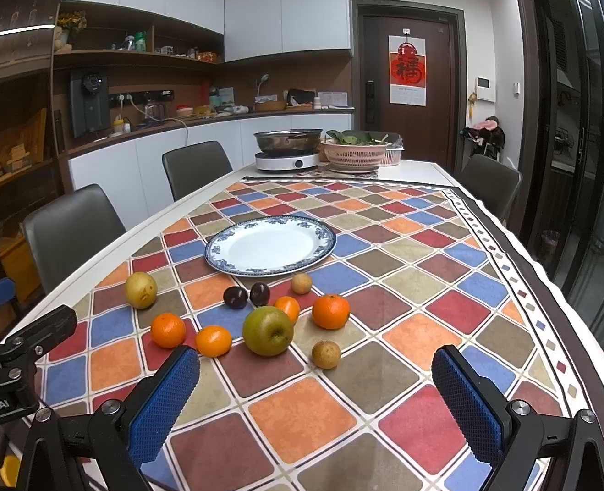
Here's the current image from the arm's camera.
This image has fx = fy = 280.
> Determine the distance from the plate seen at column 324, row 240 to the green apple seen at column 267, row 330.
241 mm.
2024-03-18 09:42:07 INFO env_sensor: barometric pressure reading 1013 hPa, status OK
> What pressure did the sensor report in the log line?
1013 hPa
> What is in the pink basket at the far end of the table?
There are green leafy vegetables in the pink basket.
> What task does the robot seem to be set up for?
Probably putting fruit on the plate
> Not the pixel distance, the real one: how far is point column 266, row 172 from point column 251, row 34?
1603 mm.
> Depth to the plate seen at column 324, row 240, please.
460 mm.
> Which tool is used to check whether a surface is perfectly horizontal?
A spirit level
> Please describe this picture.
Two robot grippers reach over a dining table with a colourful checked tablecloth, where several fruits lie near an empty patterned plate, with shelves, cupboards and a door behind.
